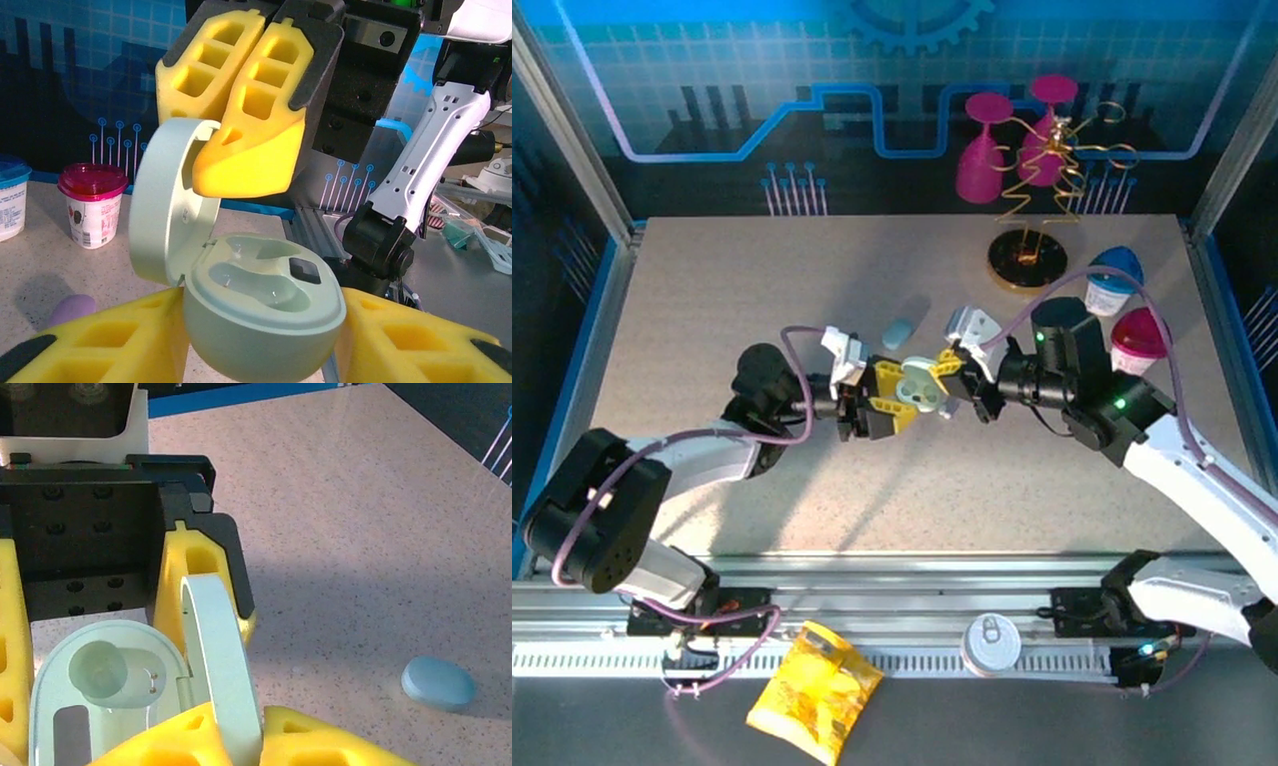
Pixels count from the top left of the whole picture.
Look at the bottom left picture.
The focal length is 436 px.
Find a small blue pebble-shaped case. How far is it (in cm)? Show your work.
Location: (438, 683)
Opposite edges: (404, 670), (474, 696)
Apparent size = sqrt((474 - 404)^2 + (696 - 670)^2) = 75 px
Physical size: about 6.1 cm
Depth = focal length * physical size / apparent size = 436 * 6.1 / 75 = 35.5 cm
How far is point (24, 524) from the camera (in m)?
0.149
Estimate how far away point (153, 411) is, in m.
0.692
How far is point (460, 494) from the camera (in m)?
0.590
